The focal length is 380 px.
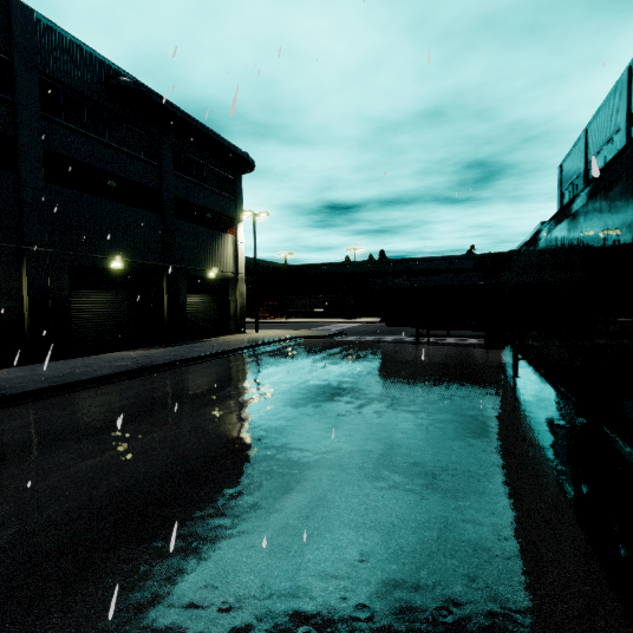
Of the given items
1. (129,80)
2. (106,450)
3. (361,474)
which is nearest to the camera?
(361,474)

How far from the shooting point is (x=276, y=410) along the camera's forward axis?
9.40 meters

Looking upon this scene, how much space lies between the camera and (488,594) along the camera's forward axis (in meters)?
3.40

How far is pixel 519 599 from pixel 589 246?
151 inches

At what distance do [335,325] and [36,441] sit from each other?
38895 millimetres

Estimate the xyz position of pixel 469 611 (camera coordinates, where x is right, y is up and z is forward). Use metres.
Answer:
(1.31, -2.54, 3.21)

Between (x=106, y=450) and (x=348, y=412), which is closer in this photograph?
(x=106, y=450)

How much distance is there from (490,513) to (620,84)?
28.5 m

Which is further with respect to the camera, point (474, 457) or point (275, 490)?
point (474, 457)

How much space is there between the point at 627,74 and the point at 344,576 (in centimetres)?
2871

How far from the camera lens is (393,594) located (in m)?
3.40

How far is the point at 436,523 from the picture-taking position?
4.50 metres

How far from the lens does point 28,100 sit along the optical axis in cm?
1578

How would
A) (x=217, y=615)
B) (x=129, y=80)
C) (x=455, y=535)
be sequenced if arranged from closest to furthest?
(x=217, y=615) < (x=455, y=535) < (x=129, y=80)

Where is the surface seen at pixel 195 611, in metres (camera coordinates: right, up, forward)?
(-1.06, -2.57, 3.21)

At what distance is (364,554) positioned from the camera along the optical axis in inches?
156

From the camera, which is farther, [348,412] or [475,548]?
[348,412]

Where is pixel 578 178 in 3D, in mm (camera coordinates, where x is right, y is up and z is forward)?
(21240, 11128, 31428)

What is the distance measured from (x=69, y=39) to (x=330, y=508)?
23.2m

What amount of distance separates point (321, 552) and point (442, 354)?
16.2 meters

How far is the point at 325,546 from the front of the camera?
13.4 ft

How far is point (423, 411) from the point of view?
9172 millimetres

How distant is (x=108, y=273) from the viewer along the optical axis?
1983 centimetres
